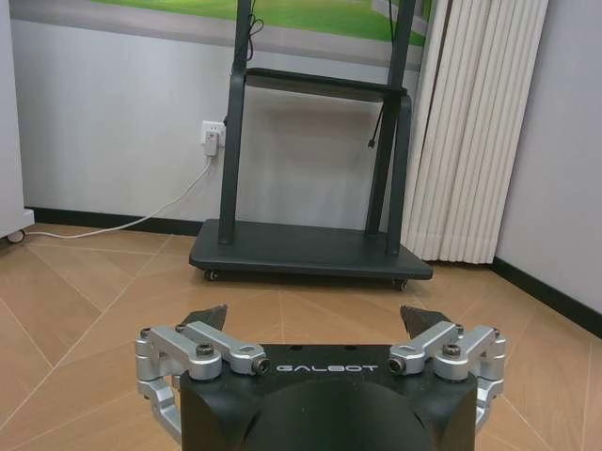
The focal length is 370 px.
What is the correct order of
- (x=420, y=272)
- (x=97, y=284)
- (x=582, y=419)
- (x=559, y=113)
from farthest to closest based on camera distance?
1. (x=559, y=113)
2. (x=420, y=272)
3. (x=97, y=284)
4. (x=582, y=419)

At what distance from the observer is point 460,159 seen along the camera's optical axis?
1.273 m

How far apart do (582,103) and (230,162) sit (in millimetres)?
1040

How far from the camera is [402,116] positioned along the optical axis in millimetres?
1129

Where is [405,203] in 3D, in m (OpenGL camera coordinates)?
(0.387, 0.089, -1.305)

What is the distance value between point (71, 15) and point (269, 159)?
0.796m

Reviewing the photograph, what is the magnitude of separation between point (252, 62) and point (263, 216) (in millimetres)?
553

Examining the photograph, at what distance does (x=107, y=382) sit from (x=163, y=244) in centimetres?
73.4

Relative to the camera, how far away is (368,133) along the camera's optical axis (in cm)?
137.5

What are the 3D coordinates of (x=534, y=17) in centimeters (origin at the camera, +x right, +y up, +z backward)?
(76.3, 67.8, -117.3)

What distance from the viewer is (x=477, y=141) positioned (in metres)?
1.260

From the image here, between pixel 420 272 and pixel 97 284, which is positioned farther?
pixel 420 272

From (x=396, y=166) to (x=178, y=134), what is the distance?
0.772 m

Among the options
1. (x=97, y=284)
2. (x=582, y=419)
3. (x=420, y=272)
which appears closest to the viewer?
(x=582, y=419)

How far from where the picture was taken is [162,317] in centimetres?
81.8

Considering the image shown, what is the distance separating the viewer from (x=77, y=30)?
1213 millimetres

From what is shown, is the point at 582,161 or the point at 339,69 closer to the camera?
the point at 582,161

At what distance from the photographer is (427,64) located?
1.204 meters

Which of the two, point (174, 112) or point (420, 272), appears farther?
point (174, 112)

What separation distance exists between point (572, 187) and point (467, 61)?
50.9 centimetres

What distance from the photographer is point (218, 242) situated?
1.086m

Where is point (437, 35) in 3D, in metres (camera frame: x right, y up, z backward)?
(0.454, 0.623, -1.176)

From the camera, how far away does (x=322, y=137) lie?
4.475 ft
